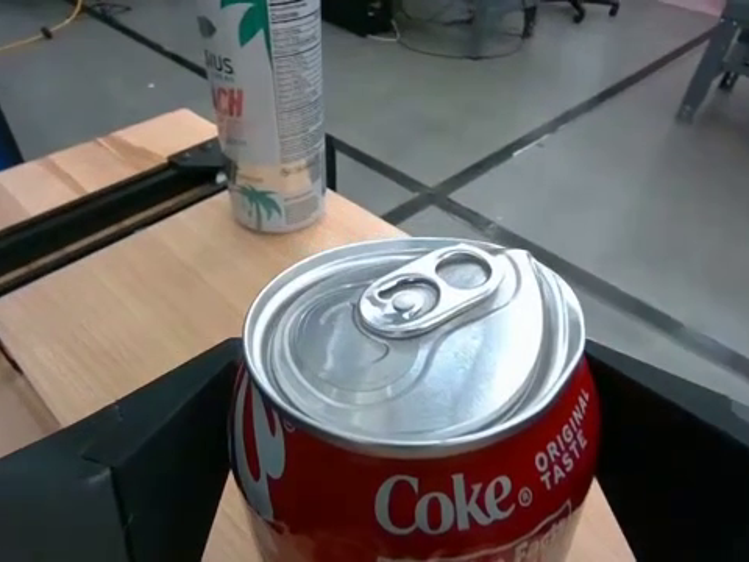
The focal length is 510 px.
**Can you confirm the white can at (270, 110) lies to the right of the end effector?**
nope

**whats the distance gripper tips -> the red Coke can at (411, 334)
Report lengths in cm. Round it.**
3 centimetres

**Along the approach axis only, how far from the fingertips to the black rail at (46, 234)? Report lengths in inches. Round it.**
9 inches

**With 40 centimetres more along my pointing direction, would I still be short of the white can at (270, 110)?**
nope

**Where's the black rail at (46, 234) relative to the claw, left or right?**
left

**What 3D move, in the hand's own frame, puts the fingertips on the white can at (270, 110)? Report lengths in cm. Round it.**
6 centimetres to the left, 5 centimetres up, 16 centimetres forward

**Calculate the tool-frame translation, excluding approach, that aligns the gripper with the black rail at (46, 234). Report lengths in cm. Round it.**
23 centimetres to the left, 4 centimetres down

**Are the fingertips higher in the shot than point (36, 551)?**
yep

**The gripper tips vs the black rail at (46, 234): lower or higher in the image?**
lower

